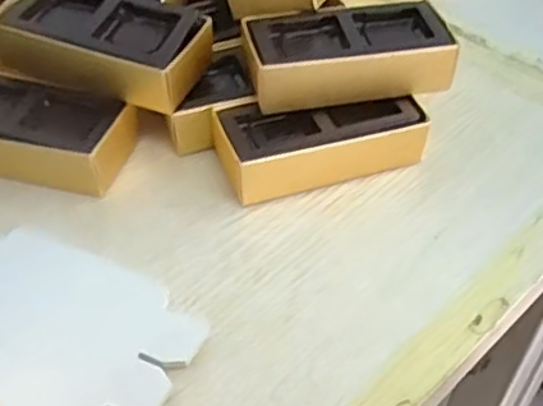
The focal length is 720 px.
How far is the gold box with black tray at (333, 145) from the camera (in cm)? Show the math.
Edges: (220, 162), (424, 111)
Physical span ≈ 12.4 cm
Span in pixels = √((424 - 220)² + (162 - 111)²) = 210 px
Distance from the camera = focal length × physical span / span in pixels = 720 × 12.4 / 210 = 42.5 cm
